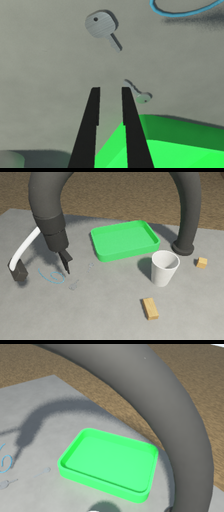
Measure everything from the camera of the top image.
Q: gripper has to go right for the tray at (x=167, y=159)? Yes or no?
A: Yes.
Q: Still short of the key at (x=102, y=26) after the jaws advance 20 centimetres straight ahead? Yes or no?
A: No.
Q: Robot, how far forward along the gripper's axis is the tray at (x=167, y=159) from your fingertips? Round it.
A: About 8 centimetres.
